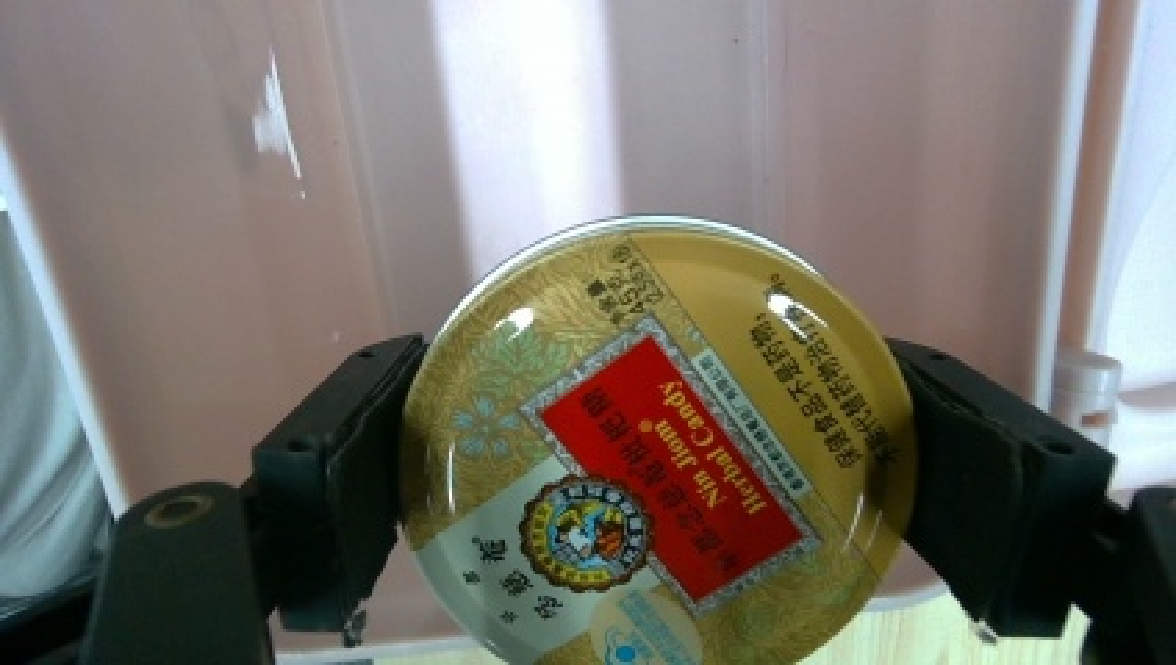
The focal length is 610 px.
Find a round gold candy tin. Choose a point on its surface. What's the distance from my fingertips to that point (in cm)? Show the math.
Where the fingertips would meet: at (634, 367), depth ≈ 11.2 cm
Round gold candy tin: at (658, 436), depth ≈ 6.7 cm
Ahead = object depth - fingertip depth = 6.7 - 11.2 = -4.5 cm
Right of the fingertips ≈ -0.1 cm
Down from the fingertips ≈ 0.5 cm
Distance = √(ahead² + right² + down²) = √((-4.5)² + (-0.1)² + 0.5²) = 4.5 cm
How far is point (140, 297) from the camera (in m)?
0.22
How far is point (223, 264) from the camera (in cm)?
21.4
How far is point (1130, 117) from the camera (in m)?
0.20
